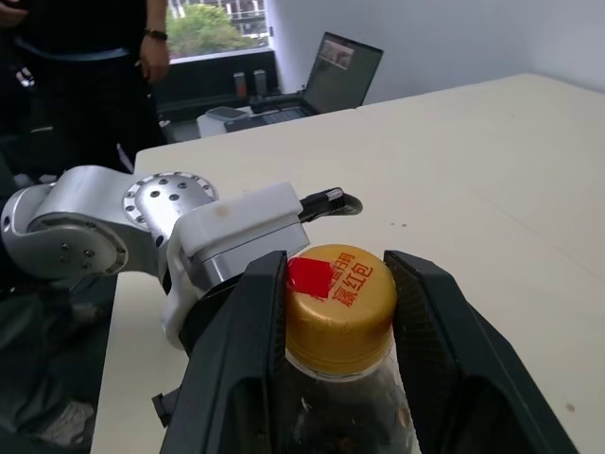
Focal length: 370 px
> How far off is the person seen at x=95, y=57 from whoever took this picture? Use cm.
91.6 centimetres
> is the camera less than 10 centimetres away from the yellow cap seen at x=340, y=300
Yes
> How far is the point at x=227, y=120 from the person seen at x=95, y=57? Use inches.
13.9 inches
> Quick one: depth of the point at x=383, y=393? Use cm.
9.8 centimetres
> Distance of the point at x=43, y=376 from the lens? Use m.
0.779 metres
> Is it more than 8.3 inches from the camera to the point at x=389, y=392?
No
